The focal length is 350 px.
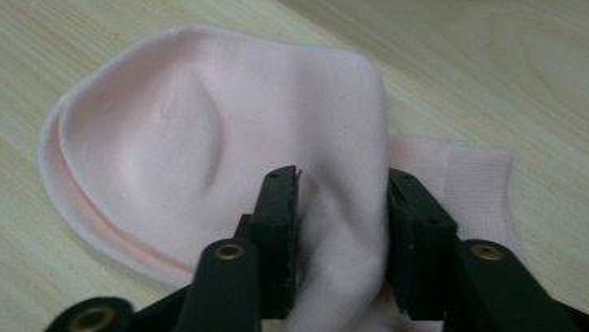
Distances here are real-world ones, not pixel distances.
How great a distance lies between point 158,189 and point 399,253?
6.7 cm

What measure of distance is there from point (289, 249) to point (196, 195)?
0.039m

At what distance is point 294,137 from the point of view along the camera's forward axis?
0.339 ft

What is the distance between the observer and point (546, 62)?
0.431ft

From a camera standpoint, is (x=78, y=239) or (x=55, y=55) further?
(x=55, y=55)

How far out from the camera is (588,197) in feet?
0.373

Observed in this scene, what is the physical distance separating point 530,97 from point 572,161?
27mm

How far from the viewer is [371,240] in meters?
0.085

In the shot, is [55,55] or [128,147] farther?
[55,55]

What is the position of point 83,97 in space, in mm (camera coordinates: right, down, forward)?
(-63, -20, 106)

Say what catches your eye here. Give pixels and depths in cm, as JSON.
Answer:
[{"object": "sock", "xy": [207, 134], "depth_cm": 10.4}]

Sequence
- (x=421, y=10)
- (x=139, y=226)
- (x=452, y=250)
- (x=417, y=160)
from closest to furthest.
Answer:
(x=452, y=250)
(x=139, y=226)
(x=417, y=160)
(x=421, y=10)

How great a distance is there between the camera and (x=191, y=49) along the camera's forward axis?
11.9 cm

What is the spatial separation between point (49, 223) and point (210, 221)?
6.2cm

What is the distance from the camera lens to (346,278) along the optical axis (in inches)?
3.24

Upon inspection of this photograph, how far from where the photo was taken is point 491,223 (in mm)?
112

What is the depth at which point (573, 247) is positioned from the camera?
0.356 feet

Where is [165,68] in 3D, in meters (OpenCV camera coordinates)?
(-0.043, -0.032, 0.118)
